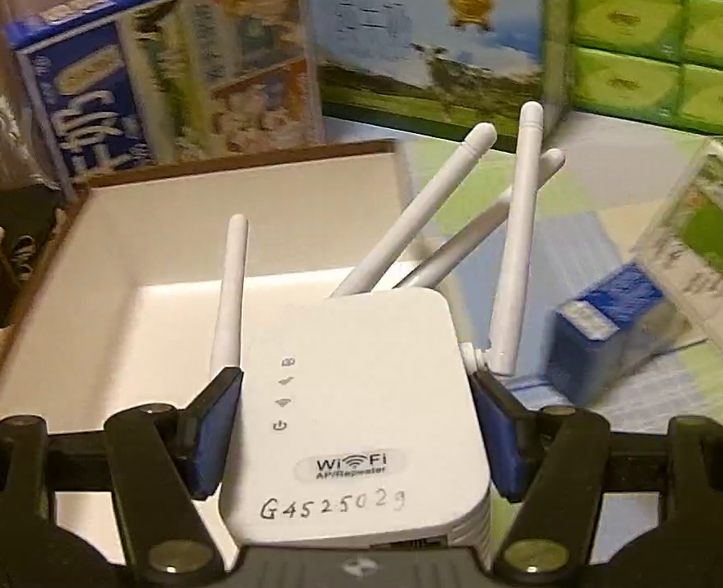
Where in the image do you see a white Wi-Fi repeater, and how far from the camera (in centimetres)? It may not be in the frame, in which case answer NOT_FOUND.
354,410, 12.8 centimeters
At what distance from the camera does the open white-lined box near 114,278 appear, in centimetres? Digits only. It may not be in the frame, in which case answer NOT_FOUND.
46.8
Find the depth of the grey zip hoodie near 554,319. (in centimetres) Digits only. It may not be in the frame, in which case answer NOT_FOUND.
NOT_FOUND
